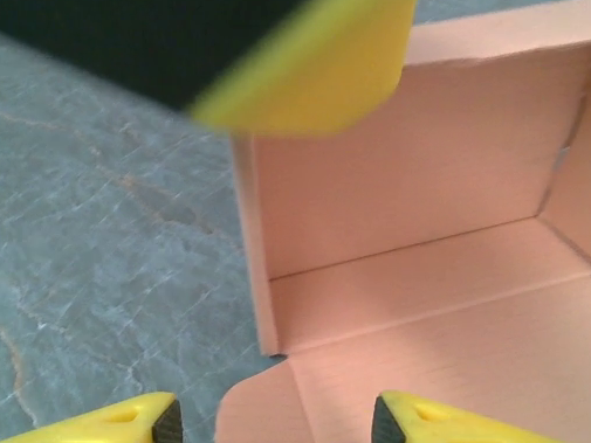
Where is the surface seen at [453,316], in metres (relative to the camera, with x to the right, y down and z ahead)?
(0.066, 0.040, 0.191)

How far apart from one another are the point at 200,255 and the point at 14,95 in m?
0.236

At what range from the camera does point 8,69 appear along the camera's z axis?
37.2 cm

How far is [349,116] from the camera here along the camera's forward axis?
81mm

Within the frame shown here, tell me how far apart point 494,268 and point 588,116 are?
72 mm

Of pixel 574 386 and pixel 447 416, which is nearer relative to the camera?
pixel 447 416

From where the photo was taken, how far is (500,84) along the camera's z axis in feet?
0.569

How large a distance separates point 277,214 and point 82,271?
10.4cm

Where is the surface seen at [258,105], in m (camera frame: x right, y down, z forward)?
(-0.005, -0.015, 0.062)

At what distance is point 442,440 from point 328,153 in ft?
0.386

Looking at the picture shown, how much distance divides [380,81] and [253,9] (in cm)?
2.9

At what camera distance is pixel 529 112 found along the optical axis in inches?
7.32

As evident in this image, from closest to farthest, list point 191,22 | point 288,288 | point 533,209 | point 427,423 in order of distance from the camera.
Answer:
1. point 191,22
2. point 427,423
3. point 288,288
4. point 533,209

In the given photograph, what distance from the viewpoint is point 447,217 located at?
0.700ft

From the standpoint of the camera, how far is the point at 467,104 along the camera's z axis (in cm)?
17.5

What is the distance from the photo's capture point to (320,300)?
19.8 centimetres

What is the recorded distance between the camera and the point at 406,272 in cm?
20.8

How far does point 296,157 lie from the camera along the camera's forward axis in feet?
0.549

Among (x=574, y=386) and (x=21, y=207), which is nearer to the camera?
(x=574, y=386)

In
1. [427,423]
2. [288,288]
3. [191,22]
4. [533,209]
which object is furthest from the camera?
[533,209]

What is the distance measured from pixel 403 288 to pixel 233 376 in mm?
83

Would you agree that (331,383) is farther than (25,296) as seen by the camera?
No

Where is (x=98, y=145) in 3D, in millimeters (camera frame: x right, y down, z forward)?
(-126, -49, 288)
